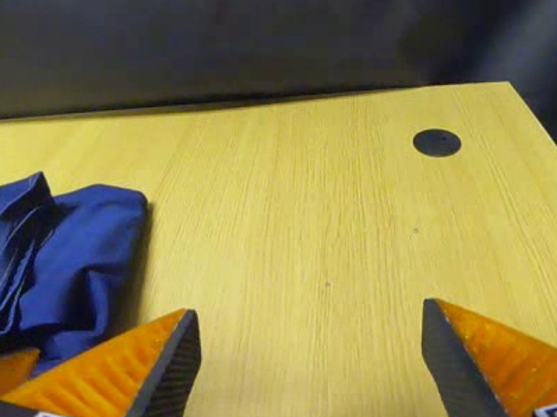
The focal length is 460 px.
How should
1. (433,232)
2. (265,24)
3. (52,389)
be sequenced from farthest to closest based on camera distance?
(265,24)
(433,232)
(52,389)

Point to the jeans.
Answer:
(27,261)

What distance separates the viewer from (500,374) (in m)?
0.104

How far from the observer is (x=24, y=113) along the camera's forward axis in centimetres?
72.4

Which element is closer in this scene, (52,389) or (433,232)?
(52,389)

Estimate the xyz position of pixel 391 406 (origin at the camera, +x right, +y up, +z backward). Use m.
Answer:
(0.078, -0.170, -0.295)

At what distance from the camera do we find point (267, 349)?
13.90 inches

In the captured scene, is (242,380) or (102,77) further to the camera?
(102,77)

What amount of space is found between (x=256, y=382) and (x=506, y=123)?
49.3 cm

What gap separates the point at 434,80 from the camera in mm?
659

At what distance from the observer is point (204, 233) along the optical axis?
1.557 ft

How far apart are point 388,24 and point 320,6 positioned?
0.106 m

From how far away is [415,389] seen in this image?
302 mm

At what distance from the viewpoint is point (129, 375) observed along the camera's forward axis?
0.382 ft

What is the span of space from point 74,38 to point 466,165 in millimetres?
606

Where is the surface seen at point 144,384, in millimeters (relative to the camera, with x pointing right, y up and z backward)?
(-37, -57, -113)

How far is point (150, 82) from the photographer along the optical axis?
0.669 meters

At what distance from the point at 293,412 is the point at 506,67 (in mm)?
658
